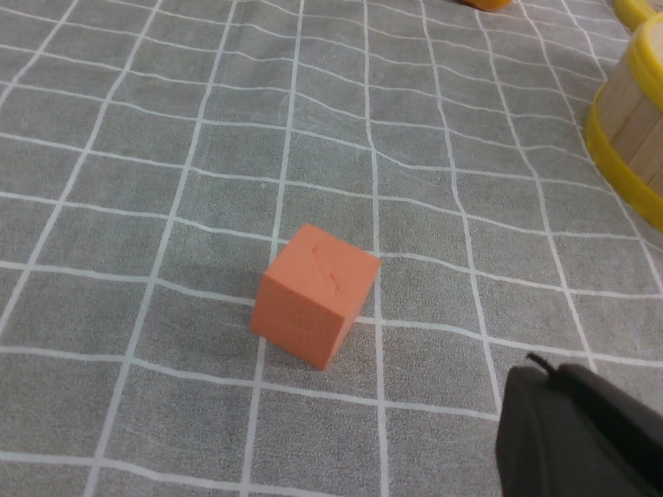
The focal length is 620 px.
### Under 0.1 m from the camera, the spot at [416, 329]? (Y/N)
N.

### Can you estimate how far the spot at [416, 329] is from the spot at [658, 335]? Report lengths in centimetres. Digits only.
12.9

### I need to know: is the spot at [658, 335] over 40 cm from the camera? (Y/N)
N.

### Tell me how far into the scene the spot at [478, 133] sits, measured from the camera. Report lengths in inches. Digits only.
15.6

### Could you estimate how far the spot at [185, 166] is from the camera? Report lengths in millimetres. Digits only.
304

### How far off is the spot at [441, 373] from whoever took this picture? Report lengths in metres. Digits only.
0.254

